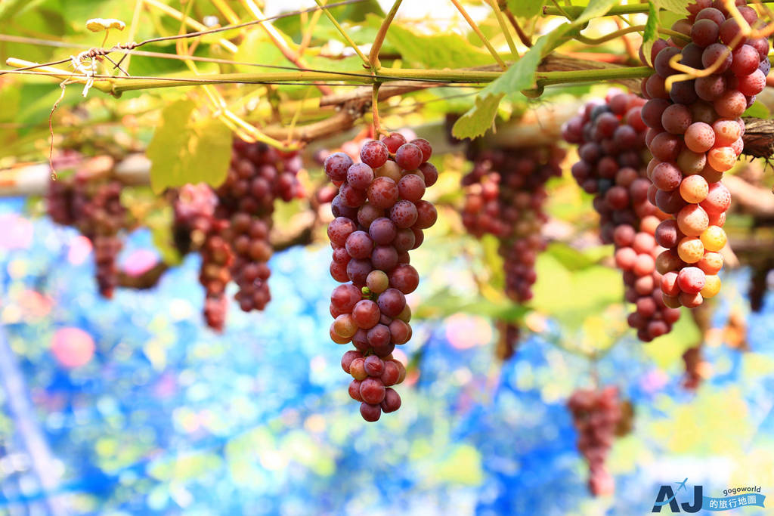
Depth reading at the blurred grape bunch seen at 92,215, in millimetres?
1289 mm
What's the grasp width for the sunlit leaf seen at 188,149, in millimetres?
87 mm
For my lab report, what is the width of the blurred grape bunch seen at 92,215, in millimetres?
94 mm
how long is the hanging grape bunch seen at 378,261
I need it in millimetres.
183 mm
